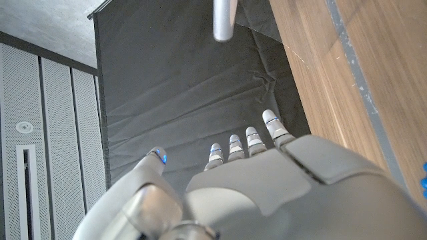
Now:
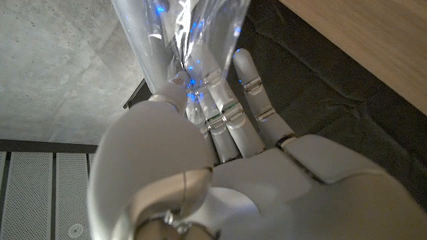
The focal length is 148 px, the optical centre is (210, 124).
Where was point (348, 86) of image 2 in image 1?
[272, 66]
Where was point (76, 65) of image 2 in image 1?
out of view
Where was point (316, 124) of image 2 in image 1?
[242, 87]
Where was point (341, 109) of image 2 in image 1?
[260, 81]
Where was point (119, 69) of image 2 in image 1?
out of view
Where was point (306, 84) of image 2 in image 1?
[248, 54]
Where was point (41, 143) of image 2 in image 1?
out of view
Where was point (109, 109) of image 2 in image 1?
[70, 13]
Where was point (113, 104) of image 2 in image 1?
[74, 8]
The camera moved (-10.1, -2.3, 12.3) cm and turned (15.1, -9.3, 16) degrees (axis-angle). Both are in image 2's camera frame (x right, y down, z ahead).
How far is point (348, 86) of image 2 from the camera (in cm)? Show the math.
In image 1: (272, 66)
Lens distortion: small, but non-square pixels can throw off triangulation
Estimated depth: about 37.5 cm
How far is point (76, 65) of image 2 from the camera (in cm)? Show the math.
In image 1: out of view, so can't triangulate
Estimated depth: about 81.6 cm
